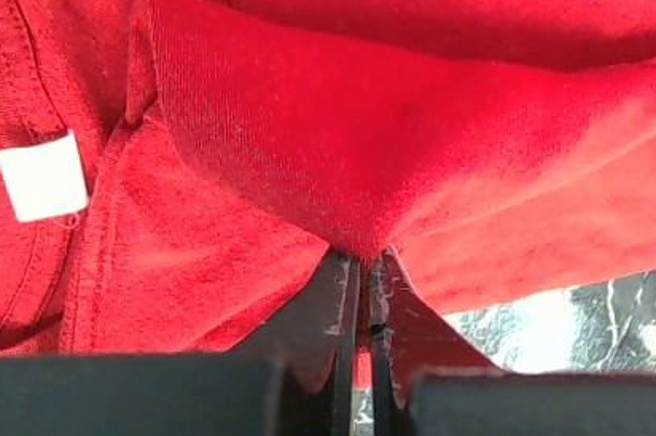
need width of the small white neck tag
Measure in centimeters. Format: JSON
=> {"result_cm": 2}
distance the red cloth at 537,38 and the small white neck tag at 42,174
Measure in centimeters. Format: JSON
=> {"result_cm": 17}
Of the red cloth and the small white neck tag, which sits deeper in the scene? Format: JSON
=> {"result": "red cloth"}
